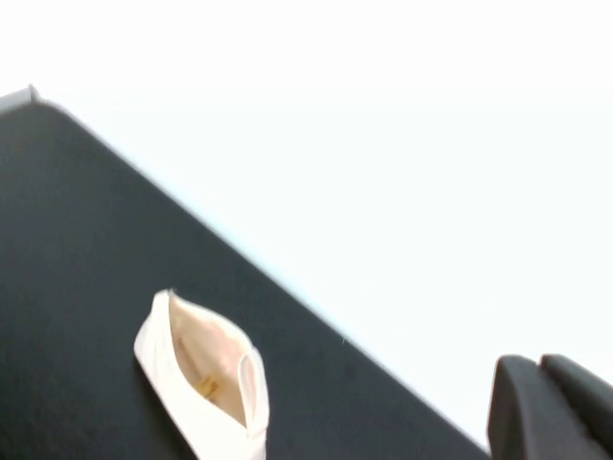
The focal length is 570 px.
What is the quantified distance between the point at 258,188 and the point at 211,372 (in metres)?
0.242

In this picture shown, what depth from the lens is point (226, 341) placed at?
1.995 ft

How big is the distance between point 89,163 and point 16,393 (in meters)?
0.332

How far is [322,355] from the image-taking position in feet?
2.403

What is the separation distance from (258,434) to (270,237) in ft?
0.993

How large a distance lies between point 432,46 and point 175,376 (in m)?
0.389

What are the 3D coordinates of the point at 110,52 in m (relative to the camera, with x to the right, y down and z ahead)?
(-0.257, -0.252, 0.794)

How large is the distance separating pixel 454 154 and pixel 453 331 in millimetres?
219

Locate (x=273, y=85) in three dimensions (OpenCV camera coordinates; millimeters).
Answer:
(-28, -169, 648)

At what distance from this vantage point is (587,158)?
18.92 inches

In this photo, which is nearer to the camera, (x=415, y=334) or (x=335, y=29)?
(x=335, y=29)

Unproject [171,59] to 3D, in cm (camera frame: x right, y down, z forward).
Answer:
(-15.9, -22.2, 72.8)

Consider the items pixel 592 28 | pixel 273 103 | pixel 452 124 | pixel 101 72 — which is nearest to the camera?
pixel 592 28

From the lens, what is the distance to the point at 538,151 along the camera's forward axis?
1.649ft

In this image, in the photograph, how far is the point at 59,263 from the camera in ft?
2.261

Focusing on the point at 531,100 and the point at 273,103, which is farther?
the point at 273,103

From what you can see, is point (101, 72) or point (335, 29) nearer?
point (335, 29)

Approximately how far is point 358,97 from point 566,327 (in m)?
0.307

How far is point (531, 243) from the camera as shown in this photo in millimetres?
551

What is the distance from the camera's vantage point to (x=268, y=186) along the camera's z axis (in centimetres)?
73.5

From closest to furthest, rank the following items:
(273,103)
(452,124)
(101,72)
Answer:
(452,124)
(273,103)
(101,72)

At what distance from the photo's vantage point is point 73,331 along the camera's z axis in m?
0.645

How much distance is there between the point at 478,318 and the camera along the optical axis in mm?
633
